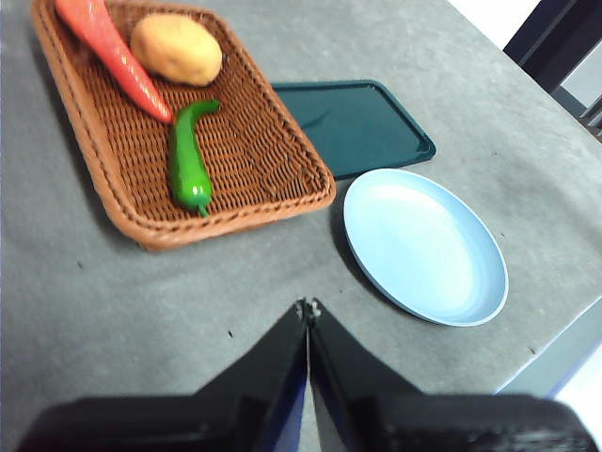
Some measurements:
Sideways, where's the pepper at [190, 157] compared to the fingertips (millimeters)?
left: 102

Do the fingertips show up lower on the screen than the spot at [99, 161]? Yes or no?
yes

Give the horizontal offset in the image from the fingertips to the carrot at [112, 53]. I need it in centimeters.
left: 17.8

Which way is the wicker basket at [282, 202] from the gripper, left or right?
left

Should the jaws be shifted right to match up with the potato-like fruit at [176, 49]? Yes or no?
no

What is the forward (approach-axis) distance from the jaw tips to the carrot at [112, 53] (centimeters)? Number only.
30.7

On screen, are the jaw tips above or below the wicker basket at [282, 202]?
below

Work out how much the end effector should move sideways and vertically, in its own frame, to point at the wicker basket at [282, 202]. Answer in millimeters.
left: 21, down: 33

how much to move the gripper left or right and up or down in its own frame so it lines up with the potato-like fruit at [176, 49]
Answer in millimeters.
left: 130, up: 87

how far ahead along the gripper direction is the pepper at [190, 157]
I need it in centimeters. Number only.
25.5

